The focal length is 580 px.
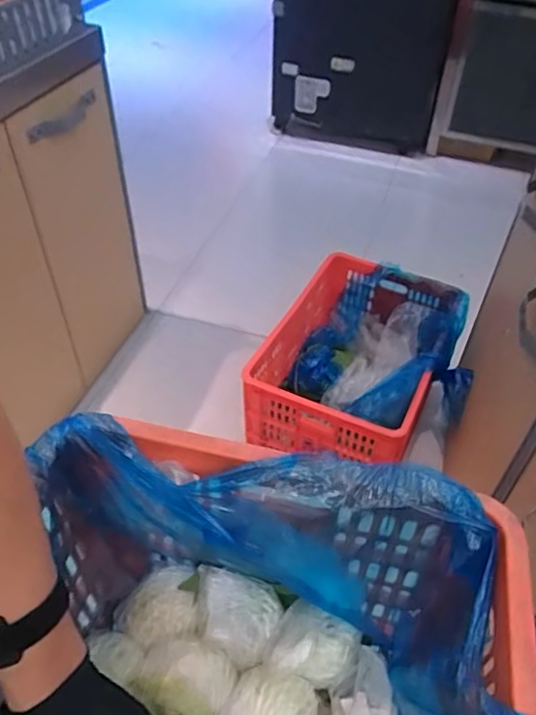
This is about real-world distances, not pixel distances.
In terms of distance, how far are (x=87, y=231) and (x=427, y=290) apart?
1068 mm

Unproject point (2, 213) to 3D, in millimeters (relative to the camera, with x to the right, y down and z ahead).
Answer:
(-527, -282, 1217)

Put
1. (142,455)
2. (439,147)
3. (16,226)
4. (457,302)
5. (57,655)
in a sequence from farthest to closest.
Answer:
(439,147)
(457,302)
(16,226)
(142,455)
(57,655)

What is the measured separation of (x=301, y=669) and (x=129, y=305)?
1595mm

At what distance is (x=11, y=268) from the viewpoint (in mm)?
1256

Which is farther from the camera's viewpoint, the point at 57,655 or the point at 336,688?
the point at 336,688

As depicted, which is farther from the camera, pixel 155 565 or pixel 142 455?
pixel 155 565

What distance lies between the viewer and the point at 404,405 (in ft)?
4.32

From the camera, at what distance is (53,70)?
1283mm

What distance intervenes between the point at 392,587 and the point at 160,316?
4.989 feet

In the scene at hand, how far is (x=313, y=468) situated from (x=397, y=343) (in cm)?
120.7

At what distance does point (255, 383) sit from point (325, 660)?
2.619ft

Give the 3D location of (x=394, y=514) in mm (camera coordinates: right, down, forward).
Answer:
(109, 135, 480)

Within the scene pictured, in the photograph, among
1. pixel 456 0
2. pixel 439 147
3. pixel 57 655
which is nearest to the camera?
pixel 57 655

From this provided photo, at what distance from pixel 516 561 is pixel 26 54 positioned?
1.25 meters

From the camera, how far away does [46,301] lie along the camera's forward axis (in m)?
1.33

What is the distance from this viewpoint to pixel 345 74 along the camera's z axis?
2.62 m

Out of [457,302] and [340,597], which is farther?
[457,302]

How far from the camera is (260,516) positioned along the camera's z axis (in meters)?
0.53

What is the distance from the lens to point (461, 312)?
149.8cm

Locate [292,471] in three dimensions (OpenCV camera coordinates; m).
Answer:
(0.021, 0.098, 0.484)

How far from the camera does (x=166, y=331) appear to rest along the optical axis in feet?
6.47

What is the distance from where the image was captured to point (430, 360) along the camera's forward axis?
4.457ft
